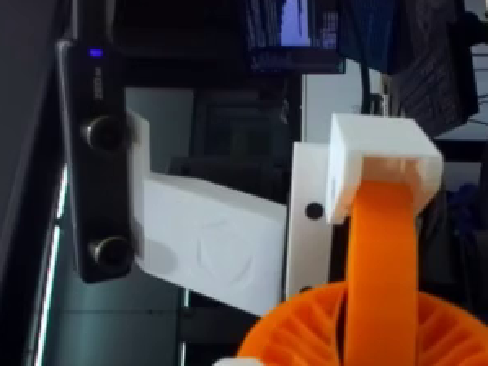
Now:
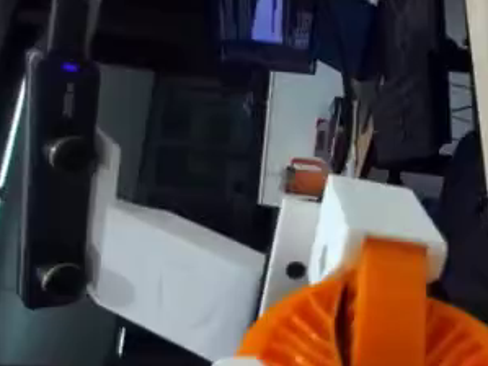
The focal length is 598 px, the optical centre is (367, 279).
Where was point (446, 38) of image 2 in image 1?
[466, 11]
